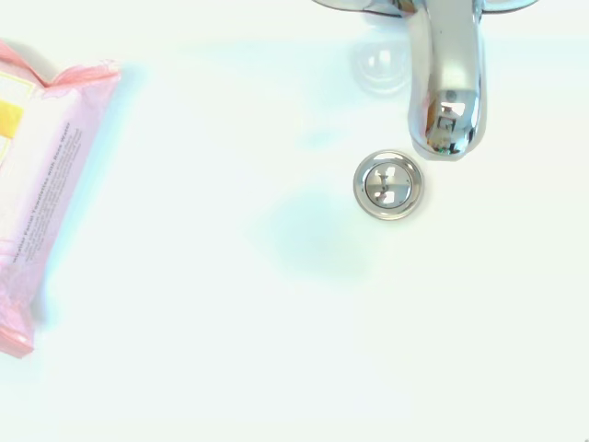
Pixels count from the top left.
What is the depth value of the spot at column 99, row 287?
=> 51 centimetres
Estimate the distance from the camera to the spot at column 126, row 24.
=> 53 centimetres
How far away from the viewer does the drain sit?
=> 50 centimetres
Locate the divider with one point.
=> can't see any divider
